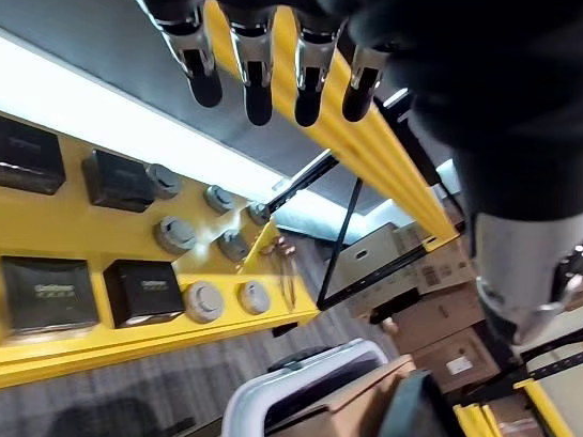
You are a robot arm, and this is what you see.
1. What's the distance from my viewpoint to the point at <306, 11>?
7.2 centimetres.
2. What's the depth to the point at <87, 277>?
About 51.4 centimetres.
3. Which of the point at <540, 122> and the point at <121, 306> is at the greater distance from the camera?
The point at <121, 306> lies farther out.
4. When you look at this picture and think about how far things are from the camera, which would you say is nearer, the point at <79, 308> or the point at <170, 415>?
The nearer one is the point at <79, 308>.
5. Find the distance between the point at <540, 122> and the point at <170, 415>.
Close to 85.9 centimetres.
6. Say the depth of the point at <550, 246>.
It's roughly 8.0 centimetres from the lens.
